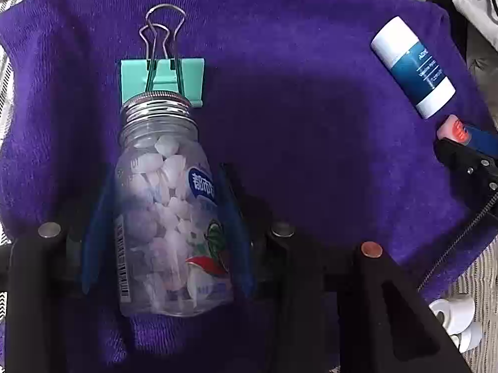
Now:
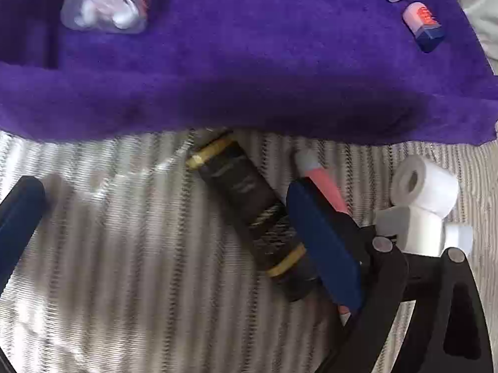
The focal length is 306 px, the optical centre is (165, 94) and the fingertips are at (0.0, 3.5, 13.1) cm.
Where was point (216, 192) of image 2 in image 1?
out of view
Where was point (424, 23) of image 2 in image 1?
[457, 141]
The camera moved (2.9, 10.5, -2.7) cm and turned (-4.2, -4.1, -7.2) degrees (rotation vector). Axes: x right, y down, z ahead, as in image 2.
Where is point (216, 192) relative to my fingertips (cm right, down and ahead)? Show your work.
Same point in image 1: out of view, so can't triangulate
Estimated depth ≈ 11.3 cm
Right of the camera ≈ 2.0 cm
Down from the camera ≈ 3.8 cm
Offset = (right, down, depth) - fingertips = (2.0, 3.8, 11.3) - (0.0, 3.5, 13.1) = (2.0, 0.3, -1.8) cm
If I closed now, would that point be between the fingertips? yes
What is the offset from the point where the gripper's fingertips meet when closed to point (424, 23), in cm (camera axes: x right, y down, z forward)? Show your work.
Same point in image 1: (457, 141)
Lens distortion: too large to triangulate
Estimated depth ≈ 15.8 cm
Right of the camera ≈ 18.8 cm
Down from the camera ≈ -5.1 cm
Offset = (right, down, depth) - fingertips = (18.8, -5.1, 15.8) - (0.0, 3.5, 13.1) = (18.8, -8.6, 2.7) cm
If I closed now, would that point be between the fingertips? no
